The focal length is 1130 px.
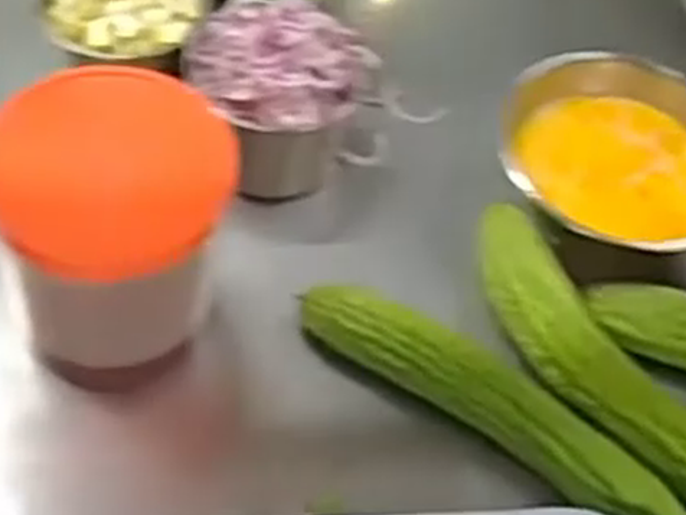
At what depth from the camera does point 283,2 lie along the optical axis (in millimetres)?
772

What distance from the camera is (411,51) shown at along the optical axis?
42.36 inches

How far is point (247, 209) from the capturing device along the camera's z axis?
0.852 meters

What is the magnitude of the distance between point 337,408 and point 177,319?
0.384 feet

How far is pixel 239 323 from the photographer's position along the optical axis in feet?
2.471

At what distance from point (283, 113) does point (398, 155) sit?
13.3 centimetres

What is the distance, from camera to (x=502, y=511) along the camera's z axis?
68.9 centimetres

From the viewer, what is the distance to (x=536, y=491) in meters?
0.687

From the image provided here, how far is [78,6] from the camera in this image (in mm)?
784

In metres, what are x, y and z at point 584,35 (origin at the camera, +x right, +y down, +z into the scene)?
(0.214, -0.198, 1.016)

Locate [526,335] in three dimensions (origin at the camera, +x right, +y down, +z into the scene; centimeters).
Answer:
(11.4, 4.8, 72.5)

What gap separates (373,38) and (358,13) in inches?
1.09

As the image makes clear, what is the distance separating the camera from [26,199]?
601 mm

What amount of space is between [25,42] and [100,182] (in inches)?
12.46

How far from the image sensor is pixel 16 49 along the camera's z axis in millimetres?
878

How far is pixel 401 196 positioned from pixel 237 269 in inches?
6.41

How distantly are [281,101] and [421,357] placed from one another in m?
0.193

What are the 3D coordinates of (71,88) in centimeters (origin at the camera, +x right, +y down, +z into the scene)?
(-14.9, -9.3, 61.0)
